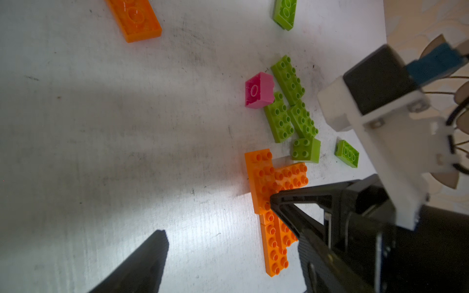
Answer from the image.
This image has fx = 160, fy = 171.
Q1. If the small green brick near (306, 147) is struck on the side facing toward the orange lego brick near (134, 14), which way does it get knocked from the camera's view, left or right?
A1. right

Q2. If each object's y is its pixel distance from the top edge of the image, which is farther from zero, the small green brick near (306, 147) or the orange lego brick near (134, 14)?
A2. the small green brick

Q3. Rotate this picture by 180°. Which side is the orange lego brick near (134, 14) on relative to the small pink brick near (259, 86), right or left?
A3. right

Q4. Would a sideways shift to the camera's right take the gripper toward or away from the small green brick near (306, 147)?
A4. toward

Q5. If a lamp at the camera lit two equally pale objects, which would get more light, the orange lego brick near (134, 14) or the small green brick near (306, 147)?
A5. the orange lego brick

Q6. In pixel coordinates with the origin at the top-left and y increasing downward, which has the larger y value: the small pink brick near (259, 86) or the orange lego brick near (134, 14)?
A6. the small pink brick

